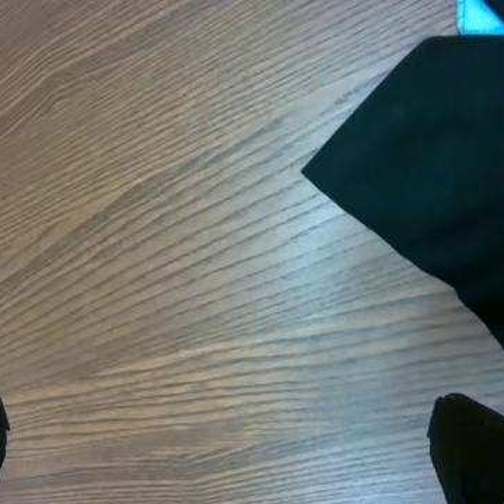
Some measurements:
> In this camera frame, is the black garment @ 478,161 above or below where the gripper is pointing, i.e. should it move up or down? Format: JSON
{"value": "up"}
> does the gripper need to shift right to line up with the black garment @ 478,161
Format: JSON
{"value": true}
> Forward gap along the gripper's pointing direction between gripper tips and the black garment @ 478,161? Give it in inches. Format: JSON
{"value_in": 5.8}
